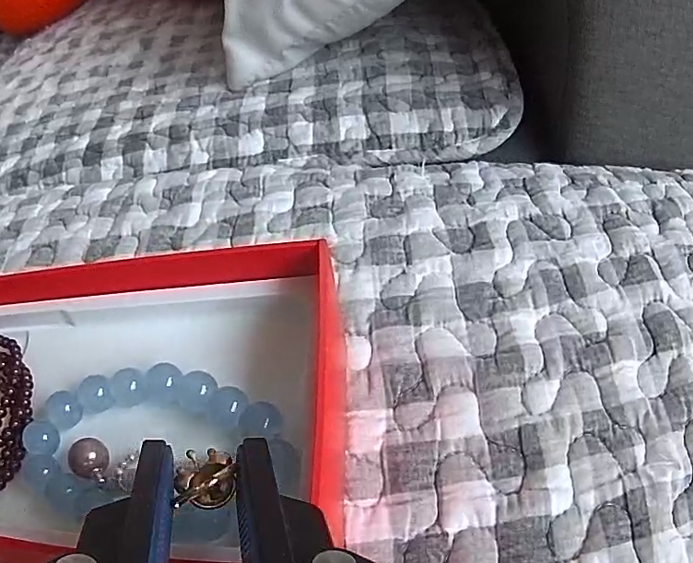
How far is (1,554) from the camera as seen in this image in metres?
0.11

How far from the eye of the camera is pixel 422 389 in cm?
19.3

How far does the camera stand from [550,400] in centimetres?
18.5

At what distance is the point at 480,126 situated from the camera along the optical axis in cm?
31.7

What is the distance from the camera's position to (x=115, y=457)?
0.14 meters

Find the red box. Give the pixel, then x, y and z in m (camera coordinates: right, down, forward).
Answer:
(17, 545), at (-0.077, 0.065, 0.109)

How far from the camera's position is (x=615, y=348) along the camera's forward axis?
0.19 meters

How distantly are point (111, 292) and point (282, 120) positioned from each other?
0.19 metres

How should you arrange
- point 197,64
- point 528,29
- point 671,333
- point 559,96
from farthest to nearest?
point 197,64 → point 528,29 → point 559,96 → point 671,333

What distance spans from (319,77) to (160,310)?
23.8 centimetres

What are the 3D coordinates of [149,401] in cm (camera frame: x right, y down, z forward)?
(-5.6, 3.5, 15.4)

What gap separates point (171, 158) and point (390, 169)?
139 millimetres

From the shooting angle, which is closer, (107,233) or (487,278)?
(487,278)

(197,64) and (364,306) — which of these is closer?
(364,306)

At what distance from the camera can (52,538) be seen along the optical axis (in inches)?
5.07

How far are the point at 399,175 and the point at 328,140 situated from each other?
0.225ft

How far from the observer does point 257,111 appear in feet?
1.12

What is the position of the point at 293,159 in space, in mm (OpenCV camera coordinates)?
(-29, -70, 322)
